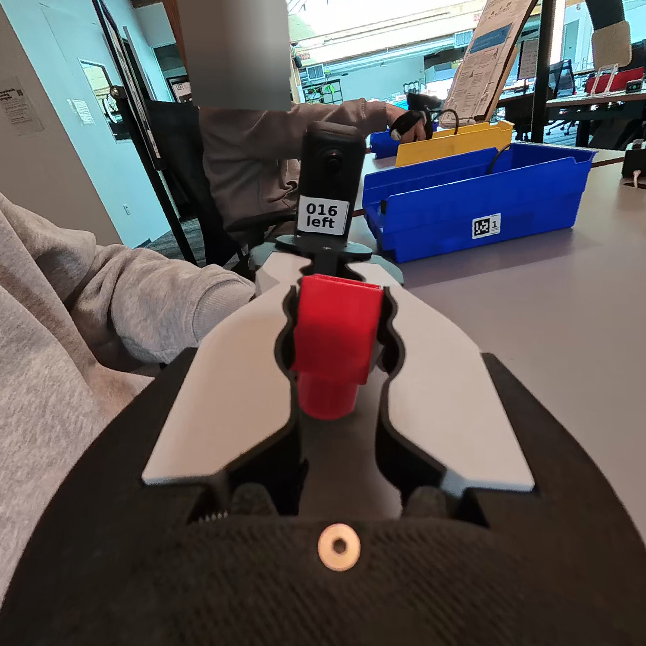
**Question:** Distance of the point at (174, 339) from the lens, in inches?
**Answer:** 13

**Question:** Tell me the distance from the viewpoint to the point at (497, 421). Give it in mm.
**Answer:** 75

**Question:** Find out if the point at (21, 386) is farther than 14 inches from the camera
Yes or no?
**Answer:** No

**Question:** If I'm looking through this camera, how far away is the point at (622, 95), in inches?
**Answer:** 72

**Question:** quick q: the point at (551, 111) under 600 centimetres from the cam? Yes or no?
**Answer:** Yes

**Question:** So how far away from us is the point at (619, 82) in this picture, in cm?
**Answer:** 215

